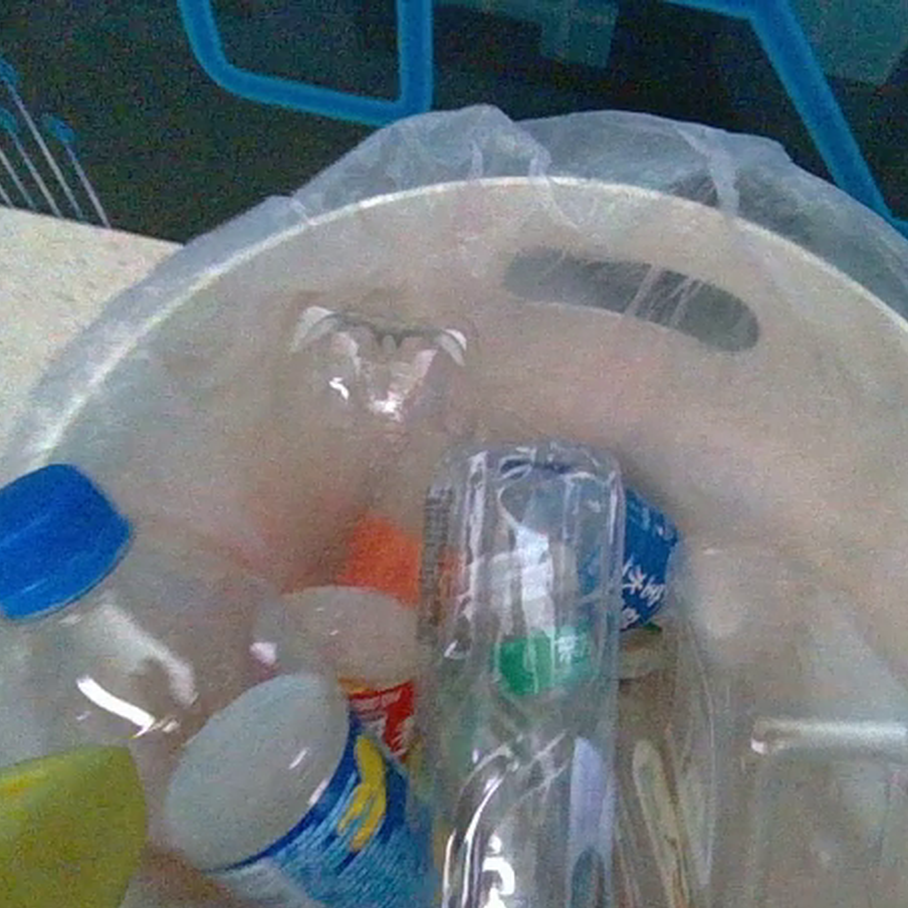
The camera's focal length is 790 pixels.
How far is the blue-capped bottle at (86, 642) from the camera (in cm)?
16.4
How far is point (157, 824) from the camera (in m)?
0.19
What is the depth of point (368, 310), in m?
0.24
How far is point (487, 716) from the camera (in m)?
0.21
